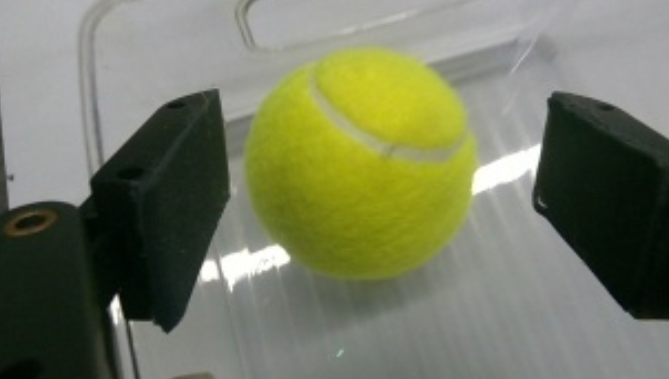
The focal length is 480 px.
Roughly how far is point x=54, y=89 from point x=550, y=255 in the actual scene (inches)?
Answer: Approximately 8.1in.
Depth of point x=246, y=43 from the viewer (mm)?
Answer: Close to 202mm.
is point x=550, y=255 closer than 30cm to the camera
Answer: yes
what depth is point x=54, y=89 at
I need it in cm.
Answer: Maybe 20.3cm.
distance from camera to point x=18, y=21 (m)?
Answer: Its depth is about 0.214m.
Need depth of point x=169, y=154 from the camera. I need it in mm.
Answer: I'd say 81mm.
